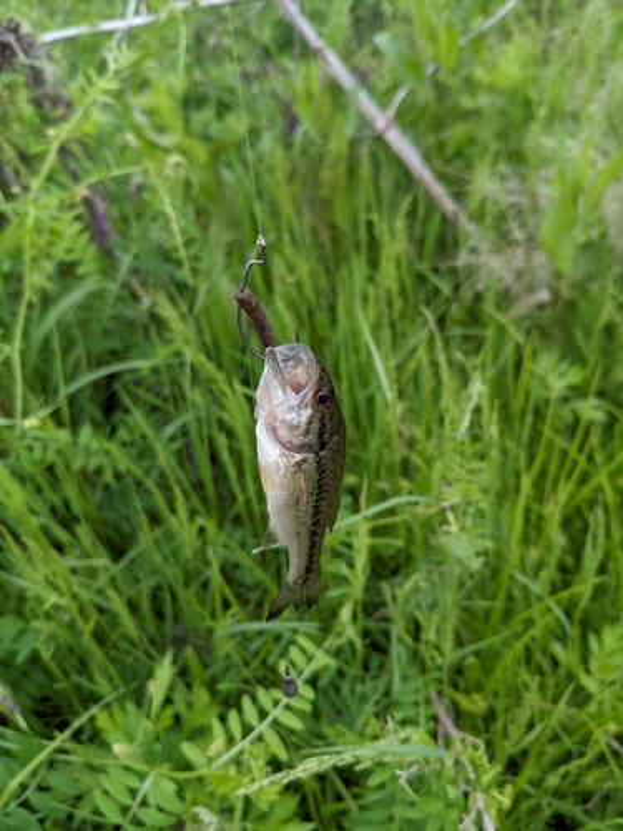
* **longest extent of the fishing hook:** 4.9 cm
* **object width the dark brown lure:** 0.7 cm
